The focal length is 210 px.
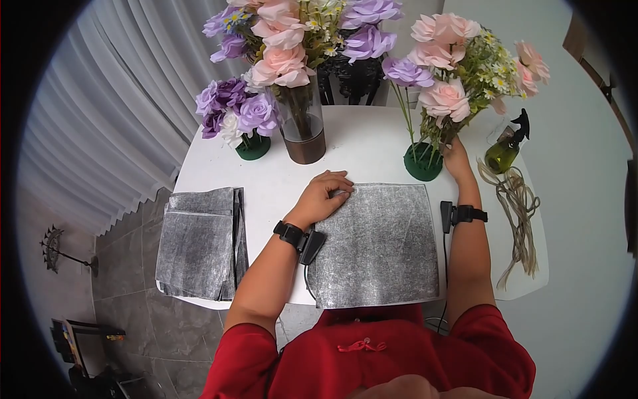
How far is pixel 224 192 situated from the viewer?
0.464 meters

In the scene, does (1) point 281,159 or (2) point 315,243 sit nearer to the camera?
(2) point 315,243

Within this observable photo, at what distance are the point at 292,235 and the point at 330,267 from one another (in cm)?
9.9

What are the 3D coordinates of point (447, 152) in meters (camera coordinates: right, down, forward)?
(0.257, -0.116, 0.378)

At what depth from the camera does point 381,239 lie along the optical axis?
0.420 m

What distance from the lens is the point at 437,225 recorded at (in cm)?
41.6

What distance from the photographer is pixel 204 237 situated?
1.421 feet

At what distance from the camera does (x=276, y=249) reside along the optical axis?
363mm

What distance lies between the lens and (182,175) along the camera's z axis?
0.524m

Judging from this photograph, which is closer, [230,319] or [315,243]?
[230,319]

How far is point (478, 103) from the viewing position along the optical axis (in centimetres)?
22.8

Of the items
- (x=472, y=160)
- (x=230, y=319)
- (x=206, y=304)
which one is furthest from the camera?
(x=472, y=160)

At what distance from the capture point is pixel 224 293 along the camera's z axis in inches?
15.14

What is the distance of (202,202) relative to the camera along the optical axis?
1.537ft

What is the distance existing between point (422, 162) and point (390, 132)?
14.6cm

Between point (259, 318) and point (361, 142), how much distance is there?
47.0 cm

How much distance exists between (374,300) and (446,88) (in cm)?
40.2

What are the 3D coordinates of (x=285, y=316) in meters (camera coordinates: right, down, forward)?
(-0.243, 0.624, 1.018)

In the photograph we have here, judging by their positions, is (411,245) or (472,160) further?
(472,160)

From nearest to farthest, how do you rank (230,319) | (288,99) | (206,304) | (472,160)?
(230,319) < (288,99) < (206,304) < (472,160)

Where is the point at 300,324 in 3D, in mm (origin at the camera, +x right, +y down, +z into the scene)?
(-162, 672, 1014)

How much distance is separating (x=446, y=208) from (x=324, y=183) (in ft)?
0.881

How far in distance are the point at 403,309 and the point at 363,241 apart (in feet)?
0.776
